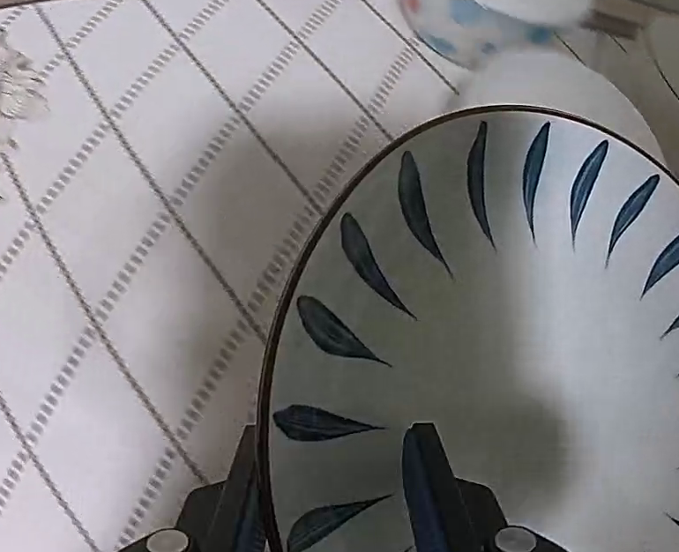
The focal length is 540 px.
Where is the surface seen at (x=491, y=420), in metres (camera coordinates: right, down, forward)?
(0.047, 0.044, 0.157)

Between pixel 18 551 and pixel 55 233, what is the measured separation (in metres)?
0.147

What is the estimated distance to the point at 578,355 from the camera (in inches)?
6.59

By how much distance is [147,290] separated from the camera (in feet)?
0.751

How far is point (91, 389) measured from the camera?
21.0 centimetres

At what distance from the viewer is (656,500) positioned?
15.0 cm

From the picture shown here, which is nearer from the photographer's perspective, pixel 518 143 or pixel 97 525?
pixel 518 143

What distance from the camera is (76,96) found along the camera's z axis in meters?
0.255

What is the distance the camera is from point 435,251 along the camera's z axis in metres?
0.148

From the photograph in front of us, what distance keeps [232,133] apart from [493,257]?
0.159 metres

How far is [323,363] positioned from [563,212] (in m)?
0.093

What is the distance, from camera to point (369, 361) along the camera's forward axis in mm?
137

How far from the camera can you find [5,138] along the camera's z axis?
0.239 m

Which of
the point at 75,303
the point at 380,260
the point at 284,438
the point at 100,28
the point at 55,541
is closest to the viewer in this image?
the point at 284,438

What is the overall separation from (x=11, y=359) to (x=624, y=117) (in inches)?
12.69

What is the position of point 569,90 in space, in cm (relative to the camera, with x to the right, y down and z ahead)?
(11.8, -9.7, 24.9)

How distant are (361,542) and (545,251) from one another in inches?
4.10

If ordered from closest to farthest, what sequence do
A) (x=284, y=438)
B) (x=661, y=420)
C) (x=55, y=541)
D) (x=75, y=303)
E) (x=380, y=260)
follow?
1. (x=284, y=438)
2. (x=380, y=260)
3. (x=661, y=420)
4. (x=55, y=541)
5. (x=75, y=303)

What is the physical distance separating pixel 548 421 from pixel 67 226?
8.68 inches

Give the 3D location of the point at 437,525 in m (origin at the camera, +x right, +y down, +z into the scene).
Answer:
(0.017, 0.042, 0.082)

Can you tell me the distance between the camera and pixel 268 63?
28.2 centimetres

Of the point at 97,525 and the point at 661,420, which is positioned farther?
the point at 97,525

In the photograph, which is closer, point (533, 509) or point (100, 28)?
point (533, 509)
